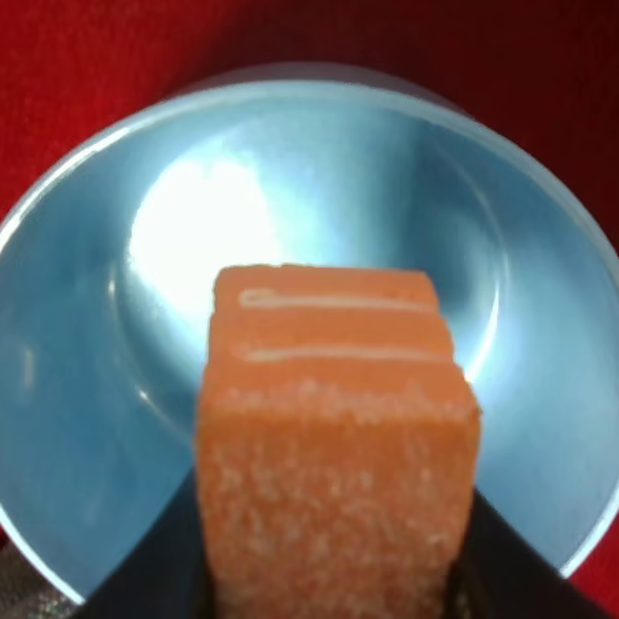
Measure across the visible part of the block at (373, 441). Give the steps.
Actual size ≈ 2.6 cm
Edge pixels: (196, 441), (478, 441)
Size in pixels = 478 − 196 = 282 px
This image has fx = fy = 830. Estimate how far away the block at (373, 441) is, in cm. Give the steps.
Distance from the camera = focal length × actual size ÷ size in pixels = 830 × 2.6 ÷ 282 = 7.7 cm
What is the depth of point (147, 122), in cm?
12.5
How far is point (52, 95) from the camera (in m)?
0.181
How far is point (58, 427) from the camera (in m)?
0.168
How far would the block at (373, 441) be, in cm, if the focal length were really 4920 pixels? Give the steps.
Distance from the camera = focal length × actual size ÷ size in pixels = 4920 × 2.6 ÷ 282 = 45.4 cm
